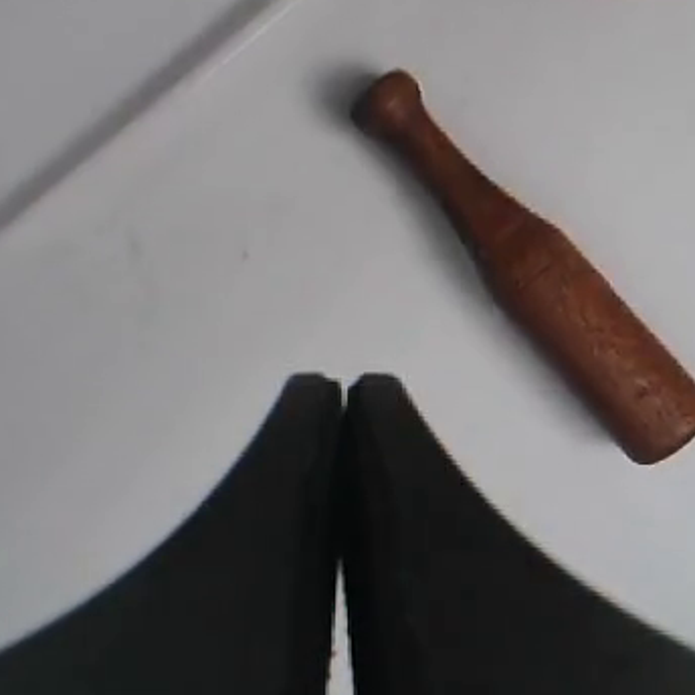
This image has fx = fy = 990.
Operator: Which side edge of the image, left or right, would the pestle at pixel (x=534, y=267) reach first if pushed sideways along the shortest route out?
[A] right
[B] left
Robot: [A] right
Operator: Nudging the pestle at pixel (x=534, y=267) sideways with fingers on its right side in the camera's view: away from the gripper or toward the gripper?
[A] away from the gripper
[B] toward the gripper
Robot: [B] toward the gripper
